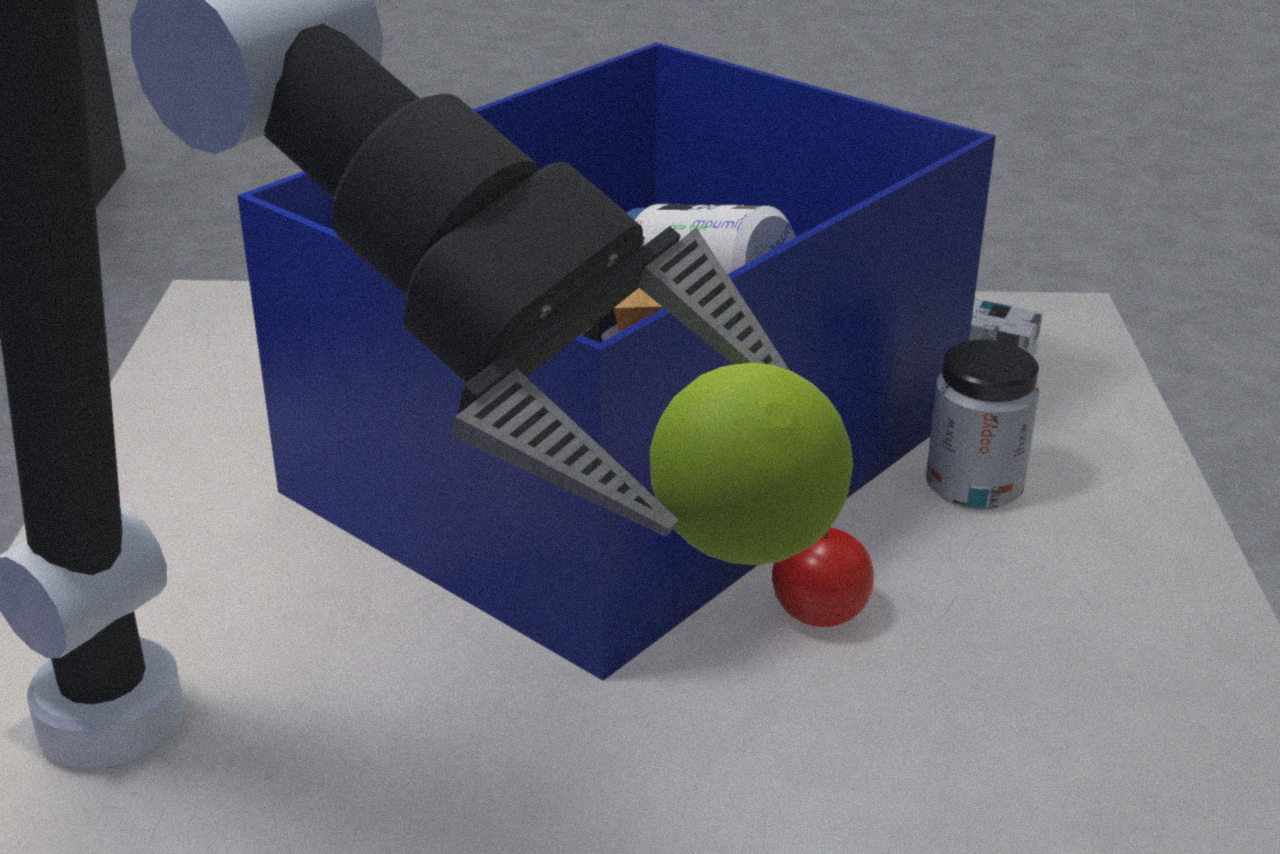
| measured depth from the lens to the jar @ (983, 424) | 103 cm |
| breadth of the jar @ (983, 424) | 6 cm |
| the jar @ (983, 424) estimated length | 11 cm |
